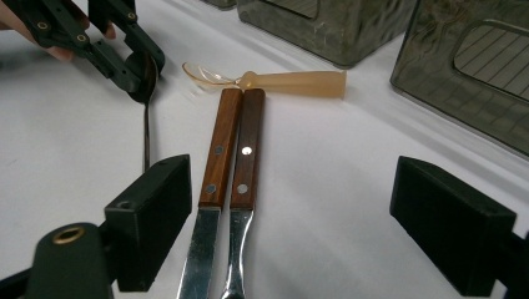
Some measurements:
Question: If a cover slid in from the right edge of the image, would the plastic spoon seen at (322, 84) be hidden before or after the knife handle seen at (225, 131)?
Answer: before

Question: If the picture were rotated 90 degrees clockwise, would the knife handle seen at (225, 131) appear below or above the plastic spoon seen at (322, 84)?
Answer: above

